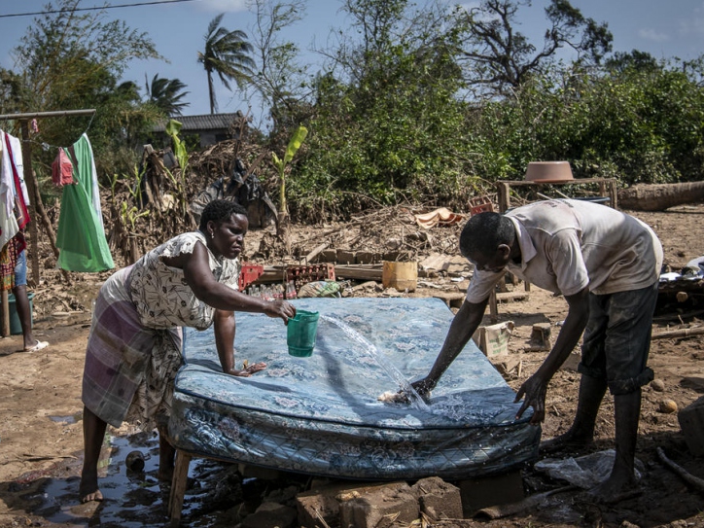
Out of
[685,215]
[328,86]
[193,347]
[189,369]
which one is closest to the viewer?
[189,369]

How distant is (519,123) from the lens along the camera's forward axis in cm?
1635

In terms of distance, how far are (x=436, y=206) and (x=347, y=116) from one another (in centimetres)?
406

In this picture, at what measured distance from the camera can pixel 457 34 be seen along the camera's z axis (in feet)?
56.4

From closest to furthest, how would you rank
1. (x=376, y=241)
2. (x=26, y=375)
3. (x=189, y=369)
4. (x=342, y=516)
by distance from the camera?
(x=342, y=516) → (x=189, y=369) → (x=26, y=375) → (x=376, y=241)

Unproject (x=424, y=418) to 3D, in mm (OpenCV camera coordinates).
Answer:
(315, 675, 3290)

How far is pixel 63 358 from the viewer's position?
261 inches

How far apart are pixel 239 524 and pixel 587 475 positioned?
63.4 inches

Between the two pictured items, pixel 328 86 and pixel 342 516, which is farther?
pixel 328 86

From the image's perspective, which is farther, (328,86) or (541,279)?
(328,86)

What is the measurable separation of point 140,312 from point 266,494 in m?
1.11

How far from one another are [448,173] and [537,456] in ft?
35.9

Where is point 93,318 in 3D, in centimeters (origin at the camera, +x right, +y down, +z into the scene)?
(-130, 27, 369)

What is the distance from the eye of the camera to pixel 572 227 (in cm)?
308

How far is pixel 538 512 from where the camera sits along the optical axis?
10.6ft

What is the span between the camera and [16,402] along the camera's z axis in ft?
17.8

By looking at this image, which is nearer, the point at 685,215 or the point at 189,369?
the point at 189,369

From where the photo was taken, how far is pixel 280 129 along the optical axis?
1714 cm

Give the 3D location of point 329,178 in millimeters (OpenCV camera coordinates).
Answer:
(-447, -1658, 14499)

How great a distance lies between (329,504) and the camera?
3090mm

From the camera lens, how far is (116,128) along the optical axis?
2046 centimetres

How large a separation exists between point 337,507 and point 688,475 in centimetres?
152

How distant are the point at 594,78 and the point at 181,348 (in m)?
15.6
